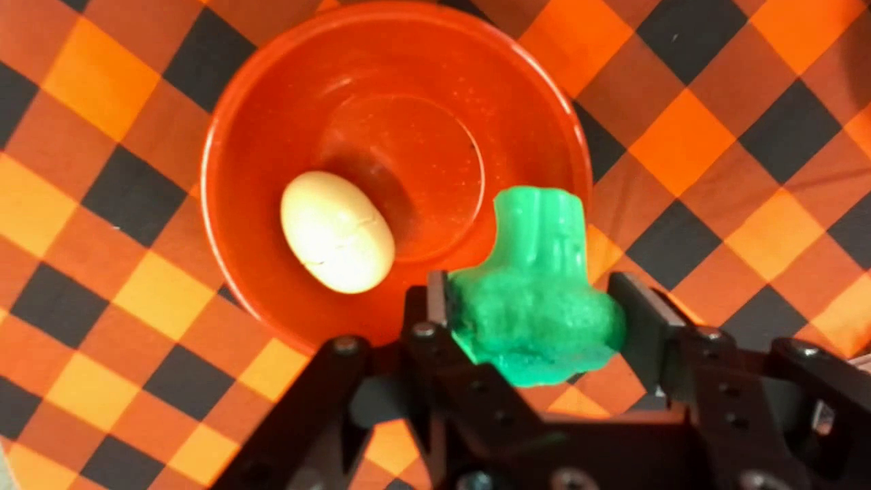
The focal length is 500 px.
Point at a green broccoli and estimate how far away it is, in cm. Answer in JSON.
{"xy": [537, 293], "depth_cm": 13.6}
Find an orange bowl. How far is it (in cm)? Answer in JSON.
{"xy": [408, 137], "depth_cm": 25.3}
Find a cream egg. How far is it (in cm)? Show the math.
Location: (338, 232)
Edge pixels: (294, 179), (377, 285)
Apparent size = √((377 − 294)² + (285 − 179)²) = 135 px
Real size ≈ 6.4 cm
Depth = focal length × real size / apparent size = 500 × 6.4 / 135 = 23.7 cm
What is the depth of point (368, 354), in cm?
11.5
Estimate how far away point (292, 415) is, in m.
0.094
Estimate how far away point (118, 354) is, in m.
0.293
